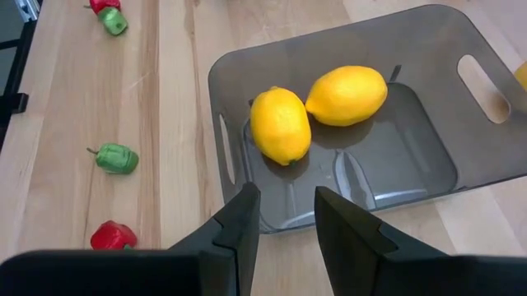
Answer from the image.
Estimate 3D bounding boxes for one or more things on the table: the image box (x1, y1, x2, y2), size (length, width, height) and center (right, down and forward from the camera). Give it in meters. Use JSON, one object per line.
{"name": "green pepper", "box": [86, 143, 139, 174], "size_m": [0.038, 0.026, 0.023], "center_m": [-0.145, 0.013, 0.261]}

